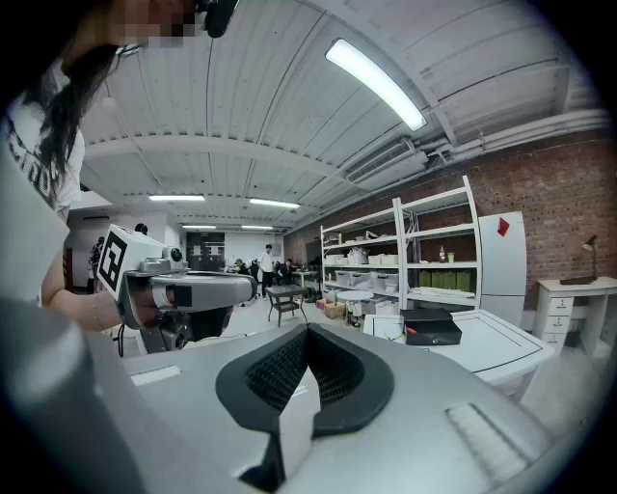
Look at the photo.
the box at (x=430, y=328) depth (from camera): 0.525 m
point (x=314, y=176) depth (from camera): 2.962 m
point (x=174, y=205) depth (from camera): 3.403 m
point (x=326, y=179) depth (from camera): 2.751 m
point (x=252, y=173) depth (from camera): 2.658 m
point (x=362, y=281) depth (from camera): 2.507 m
